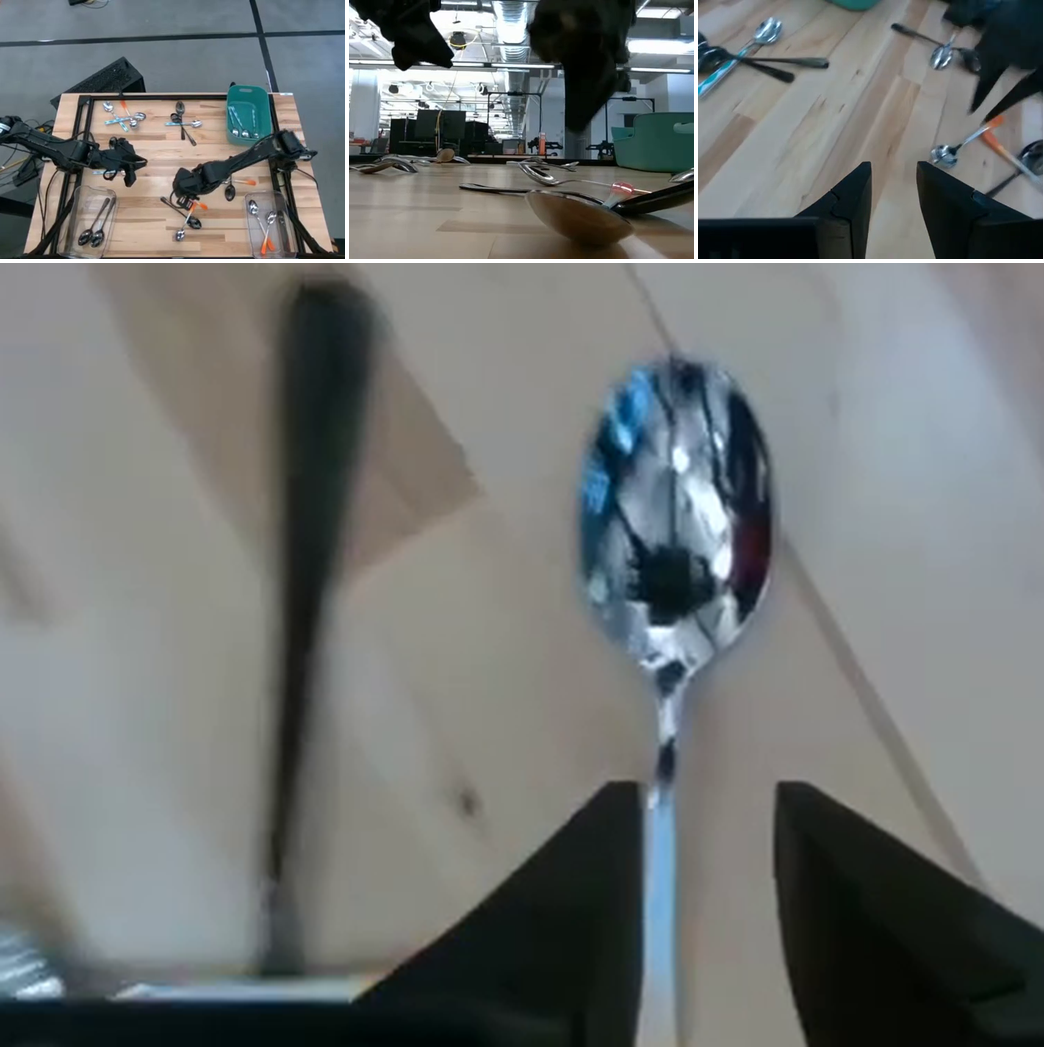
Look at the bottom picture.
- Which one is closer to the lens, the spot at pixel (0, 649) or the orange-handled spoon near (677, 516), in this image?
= orange-handled spoon near (677, 516)
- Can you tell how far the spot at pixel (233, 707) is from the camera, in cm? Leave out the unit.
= 18.6
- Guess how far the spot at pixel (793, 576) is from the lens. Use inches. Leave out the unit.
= 6.2
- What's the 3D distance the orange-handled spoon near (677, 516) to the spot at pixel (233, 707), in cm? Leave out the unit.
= 9.7
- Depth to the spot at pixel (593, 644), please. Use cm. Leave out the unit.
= 16.7
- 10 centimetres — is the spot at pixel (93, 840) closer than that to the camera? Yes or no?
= no
